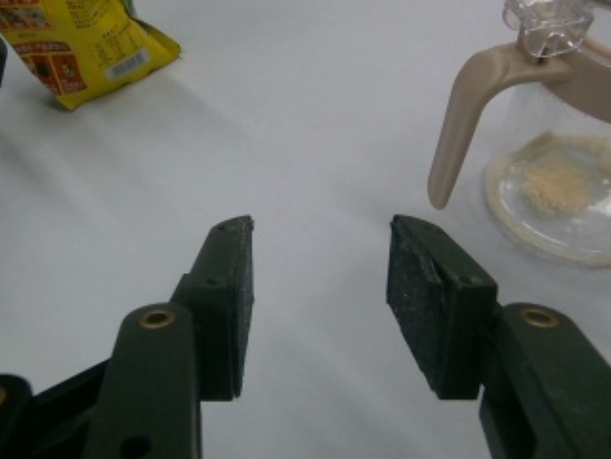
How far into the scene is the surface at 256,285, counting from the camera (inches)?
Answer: That's 7.8 inches.
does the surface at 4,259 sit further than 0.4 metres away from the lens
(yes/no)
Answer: No
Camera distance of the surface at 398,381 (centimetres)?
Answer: 16.6 centimetres, roughly.
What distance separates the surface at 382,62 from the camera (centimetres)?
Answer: The depth is 28.4 centimetres.
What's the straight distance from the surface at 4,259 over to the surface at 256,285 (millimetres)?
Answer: Looks like 151 millimetres.
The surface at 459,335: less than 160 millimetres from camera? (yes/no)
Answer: Yes
